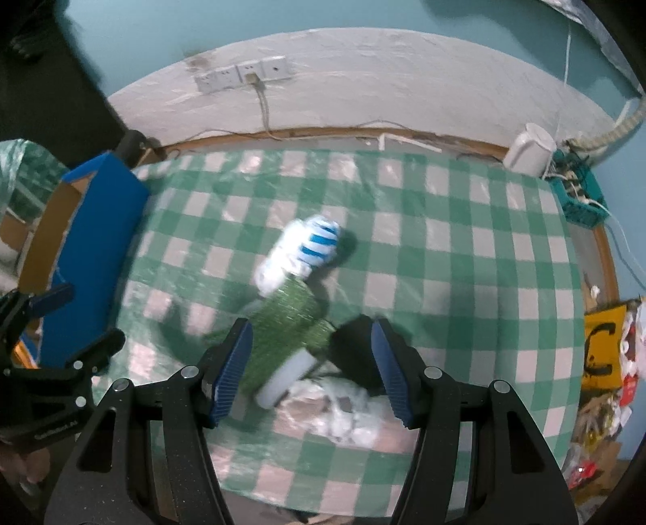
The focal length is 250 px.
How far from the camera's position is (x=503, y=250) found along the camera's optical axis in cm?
22.9

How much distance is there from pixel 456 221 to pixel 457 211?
0.014m

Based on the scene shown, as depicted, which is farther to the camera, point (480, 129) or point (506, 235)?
point (480, 129)

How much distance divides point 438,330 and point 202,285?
0.836 ft

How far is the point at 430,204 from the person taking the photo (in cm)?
26.1

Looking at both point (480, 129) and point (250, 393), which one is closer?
point (250, 393)

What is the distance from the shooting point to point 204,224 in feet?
0.945

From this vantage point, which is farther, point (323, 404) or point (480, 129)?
point (480, 129)

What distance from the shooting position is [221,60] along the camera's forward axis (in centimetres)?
56.4

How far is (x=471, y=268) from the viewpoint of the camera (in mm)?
233

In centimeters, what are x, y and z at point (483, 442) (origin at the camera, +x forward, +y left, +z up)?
(4.7, -5.2, -5.5)

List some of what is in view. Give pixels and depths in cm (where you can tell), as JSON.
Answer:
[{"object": "teal basket", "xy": [577, 194]}, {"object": "green checked tablecloth", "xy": [464, 263], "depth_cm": 23.6}]

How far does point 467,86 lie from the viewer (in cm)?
51.2

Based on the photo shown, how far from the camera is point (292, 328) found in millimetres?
208

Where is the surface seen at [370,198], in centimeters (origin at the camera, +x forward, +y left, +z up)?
(27.3, -6.7, 7.3)

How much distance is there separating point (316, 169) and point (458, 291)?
0.703 ft

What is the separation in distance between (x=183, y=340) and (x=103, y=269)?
0.555ft

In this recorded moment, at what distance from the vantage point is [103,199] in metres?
0.246
